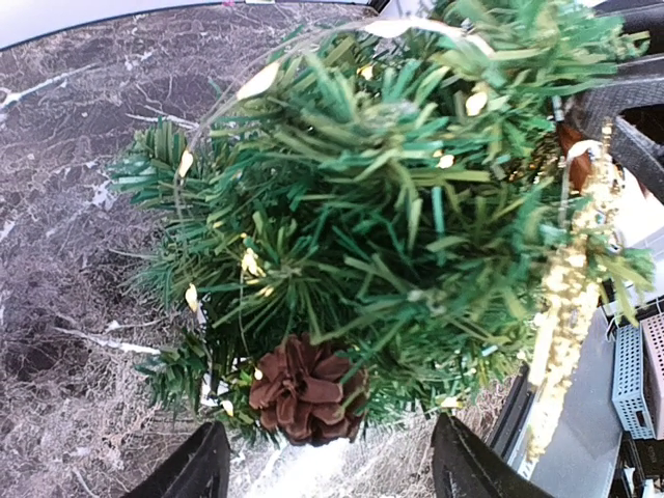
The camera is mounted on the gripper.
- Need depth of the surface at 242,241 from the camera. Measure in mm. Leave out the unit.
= 98
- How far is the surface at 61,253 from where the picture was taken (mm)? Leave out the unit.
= 228
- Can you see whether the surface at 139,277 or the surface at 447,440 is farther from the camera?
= surface at 139,277
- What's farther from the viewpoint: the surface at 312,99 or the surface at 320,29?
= surface at 320,29
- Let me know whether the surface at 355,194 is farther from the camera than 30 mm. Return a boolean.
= True
